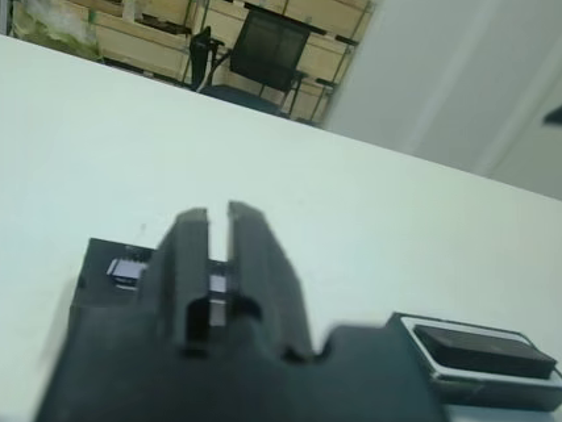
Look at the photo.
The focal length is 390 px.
Query: Determine whether the spot at (51, 70) or the spot at (399, 271) is closer to the camera. Use a full sentence.
Result: Between the spot at (51, 70) and the spot at (399, 271), the lens is nearest to the spot at (399, 271).
Query: What's the range from the camera to the lid at pixel (117, 274)? Use a full sentence.
Result: From the viewpoint of this photo, the lid at pixel (117, 274) is 6.9 in away.
Query: Less than 160 in between the lens and the spot at (336, 124)?
Result: Yes
Query: Find the real distance, not the image one, between the spot at (336, 124) and the lid at pixel (117, 274). Use a full sentence.
Result: The lid at pixel (117, 274) lies at a distance from the spot at (336, 124) of about 119.1 in.
Query: Please report the distance between the lens and the spot at (166, 63). Use a full sentence.
Result: The spot at (166, 63) appears at a camera distance of 110.2 in.
